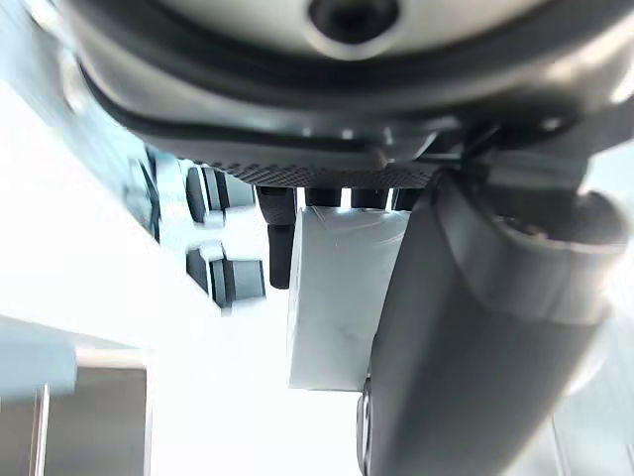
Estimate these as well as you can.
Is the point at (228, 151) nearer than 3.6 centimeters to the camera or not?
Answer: No.
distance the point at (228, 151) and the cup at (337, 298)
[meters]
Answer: ~0.051 meters.
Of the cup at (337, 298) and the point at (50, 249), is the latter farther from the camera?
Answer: Yes.
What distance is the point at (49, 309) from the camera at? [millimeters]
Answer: ~246 millimeters.
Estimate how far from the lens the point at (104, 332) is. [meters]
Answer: ~0.334 meters.
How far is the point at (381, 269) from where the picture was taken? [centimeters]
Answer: ~9.0 centimeters.
